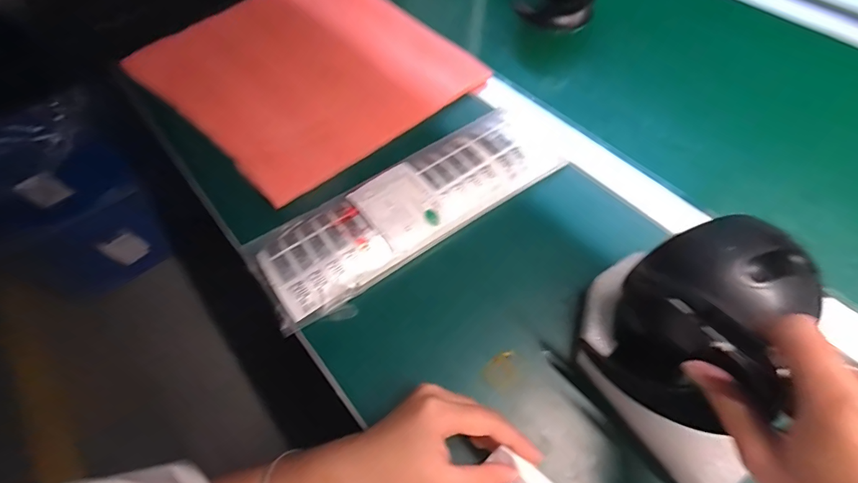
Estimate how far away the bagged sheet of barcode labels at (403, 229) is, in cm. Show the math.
Edges: (271, 289), (543, 142)
True size ≈ 33.1 cm
Apparent size = sqrt((543 - 271)^2 + (289 - 142)^2) = 309 px
Focal length ≈ 400 px
Depth = focal length * true size / apparent size = 400 * 33.1 / 309 = 42.8 cm
